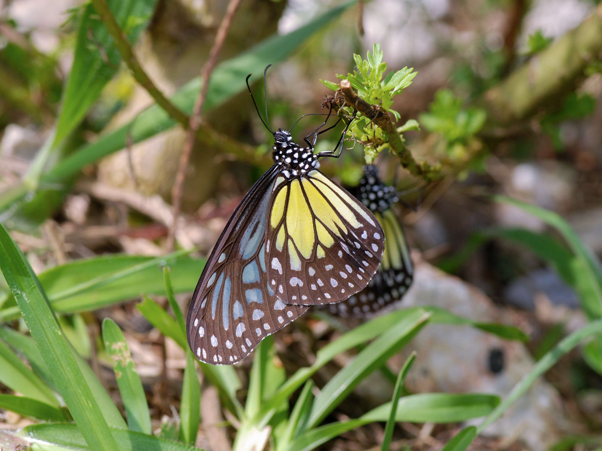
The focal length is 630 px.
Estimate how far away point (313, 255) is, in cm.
12.9
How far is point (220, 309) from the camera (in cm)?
12.7
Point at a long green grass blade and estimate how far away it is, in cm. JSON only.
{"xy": [337, 349], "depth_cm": 14.6}
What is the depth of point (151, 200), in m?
0.197
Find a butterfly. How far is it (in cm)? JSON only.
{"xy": [283, 253], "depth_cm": 12.9}
